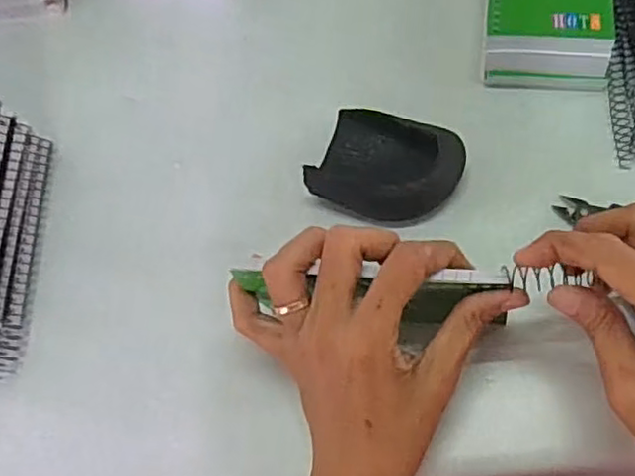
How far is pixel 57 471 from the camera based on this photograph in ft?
1.238

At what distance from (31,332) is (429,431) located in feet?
0.799

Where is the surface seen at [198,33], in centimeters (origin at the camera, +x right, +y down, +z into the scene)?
(-7.7, -14.4, 50.4)

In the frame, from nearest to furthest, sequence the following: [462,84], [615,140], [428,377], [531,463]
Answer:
[428,377] → [531,463] → [615,140] → [462,84]

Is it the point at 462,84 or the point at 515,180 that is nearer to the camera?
the point at 515,180

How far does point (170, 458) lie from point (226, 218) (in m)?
0.147

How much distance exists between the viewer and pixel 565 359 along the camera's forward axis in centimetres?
33.5

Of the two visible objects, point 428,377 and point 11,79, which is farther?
point 11,79

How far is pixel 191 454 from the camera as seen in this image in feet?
1.208

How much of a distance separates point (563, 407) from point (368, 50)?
0.279 m

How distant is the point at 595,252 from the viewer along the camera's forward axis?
0.837ft

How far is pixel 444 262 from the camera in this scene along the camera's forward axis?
0.292m

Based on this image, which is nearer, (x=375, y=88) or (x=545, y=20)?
(x=545, y=20)

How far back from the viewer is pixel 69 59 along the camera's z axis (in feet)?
1.679

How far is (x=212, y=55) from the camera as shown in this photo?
492mm

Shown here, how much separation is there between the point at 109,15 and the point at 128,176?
140 mm

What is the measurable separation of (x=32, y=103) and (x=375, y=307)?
319 millimetres

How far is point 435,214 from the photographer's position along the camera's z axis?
1.295 ft

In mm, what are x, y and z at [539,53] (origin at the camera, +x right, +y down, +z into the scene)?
(143, -118, 401)

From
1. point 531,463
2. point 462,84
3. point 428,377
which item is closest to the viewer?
point 428,377

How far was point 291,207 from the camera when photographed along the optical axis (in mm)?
424

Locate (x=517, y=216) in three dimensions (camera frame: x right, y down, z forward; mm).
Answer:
(124, -13, 383)

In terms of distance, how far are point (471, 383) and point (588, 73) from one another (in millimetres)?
215
